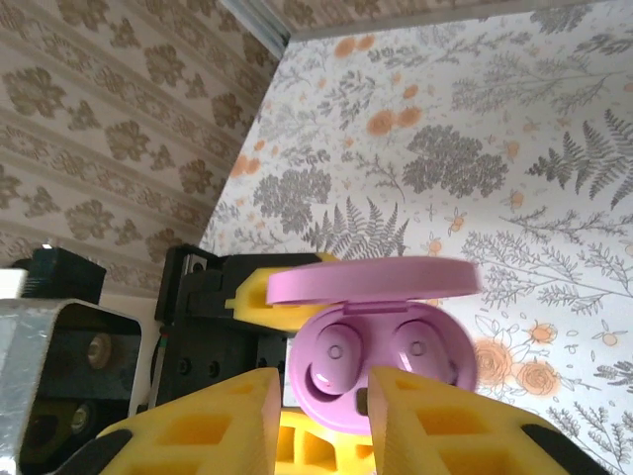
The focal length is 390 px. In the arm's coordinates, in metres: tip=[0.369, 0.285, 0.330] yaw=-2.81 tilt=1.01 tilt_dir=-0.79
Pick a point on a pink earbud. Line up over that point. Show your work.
Pink earbud: pixel (334, 368)
Spot straight below the gripper: (532, 401)
Offset right in the picture ≈ -0.011 m
Offset up in the picture ≈ 0.006 m
Picture right, in the arm's axes = (cos(yaw), sin(yaw)) = (cos(-2.81), sin(-2.81)) = (-0.946, -0.326)
Picture up, in the arm's axes = (-sin(yaw), cos(yaw)) = (0.326, -0.946)
Move = offset right · picture right + offset up · picture up = -0.011 · (-0.946, -0.326) + 0.006 · (0.326, -0.946) = (0.012, -0.002) m
Target = tip + move = (0.369, 0.285) + (0.012, -0.002) = (0.381, 0.283) m
Distance to move = √(0.012² + (-0.002)²) = 0.012 m
Lined up already (within 0.02 m)? 0.012 < 0.02, so yes
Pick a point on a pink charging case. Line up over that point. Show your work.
Pink charging case: pixel (381, 329)
Spot straight below the gripper: (532, 401)
Offset right in the picture ≈ 0.002 m
Offset up in the picture ≈ 0.017 m
Picture right, in the arm's axes = (cos(yaw), sin(yaw)) = (cos(-2.81), sin(-2.81)) = (-0.946, -0.326)
Picture up, in the arm's axes = (-sin(yaw), cos(yaw)) = (0.326, -0.946)
Move = offset right · picture right + offset up · picture up = 0.002 · (-0.946, -0.326) + 0.017 · (0.326, -0.946) = (0.004, -0.017) m
Target = tip + move = (0.369, 0.285) + (0.004, -0.017) = (0.373, 0.268) m
Distance to move = √(0.004² + (-0.017)²) = 0.017 m
Lined up already (within 0.02 m)? 0.017 < 0.02, so yes
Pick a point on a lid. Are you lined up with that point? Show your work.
Lid: pixel (390, 279)
Spot straight below the gripper: (532, 401)
Offset right in the picture ≈ 0.020 m (as if seen from straight overhead; perspective puts the point's pixel left of the landing spot)
Offset up in the picture ≈ 0.022 m
Picture right, in the arm's axes = (cos(yaw), sin(yaw)) = (cos(-2.81), sin(-2.81)) = (-0.946, -0.326)
Picture up, in the arm's axes = (-sin(yaw), cos(yaw)) = (0.326, -0.946)
Move = offset right · picture right + offset up · picture up = 0.020 · (-0.946, -0.326) + 0.022 · (0.326, -0.946) = (-0.012, -0.027) m
Target = tip + move = (0.369, 0.285) + (-0.012, -0.027) = (0.357, 0.258) m
Distance to move = √((-0.012)² + (-0.027)²) = 0.030 m
Lined up (within 0.02 m)? 0.030 ≥ 0.02, so no
